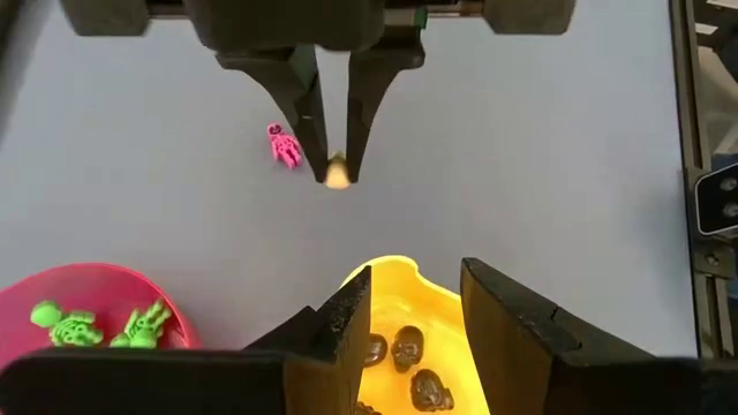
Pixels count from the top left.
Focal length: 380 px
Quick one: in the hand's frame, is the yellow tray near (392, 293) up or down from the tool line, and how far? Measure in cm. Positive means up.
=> -6.0
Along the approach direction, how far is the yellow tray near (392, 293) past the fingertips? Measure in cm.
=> 8.5
